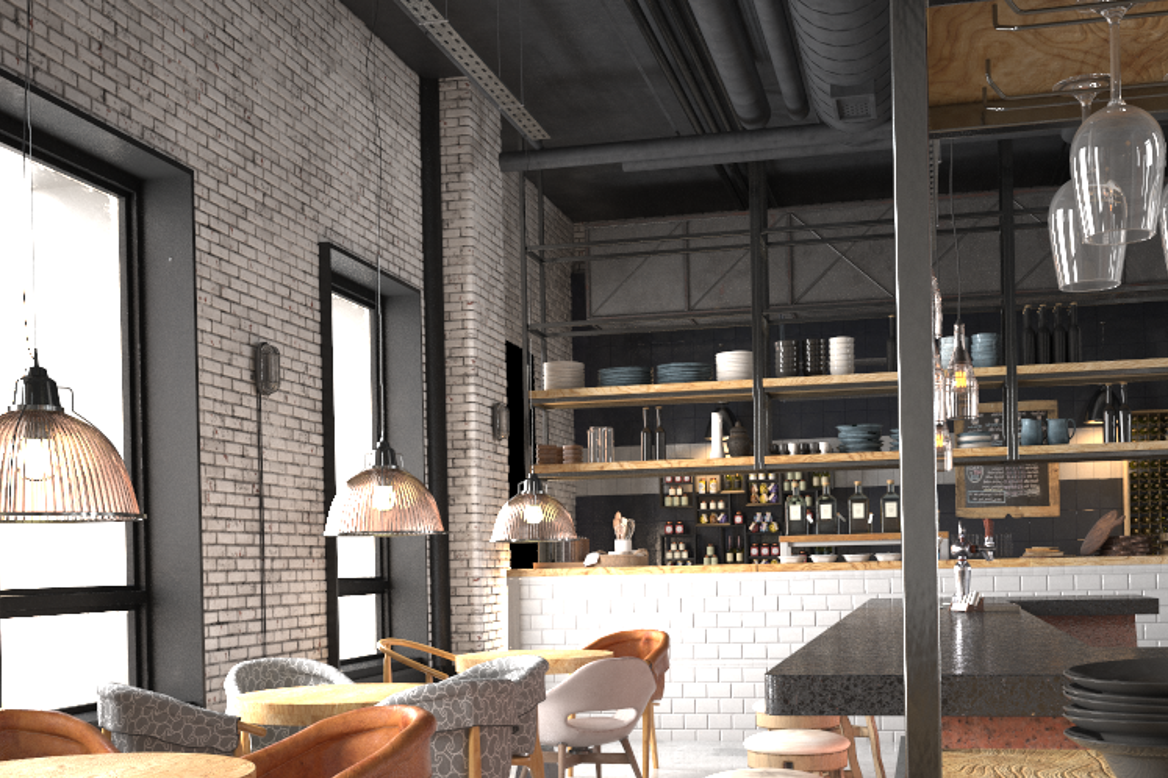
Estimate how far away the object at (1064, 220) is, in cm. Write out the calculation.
Opposite edges: (1072, 75), (1093, 291)
Real span ~ 28.7 cm
Apparent span = sqrt((1093 - 1072)**2 + (291 - 75)**2) = 217 px
Focal length ~ 1390 px
Depth = focal length * real span / apparent span = 1390 * 28.7 / 217 = 183.8 cm
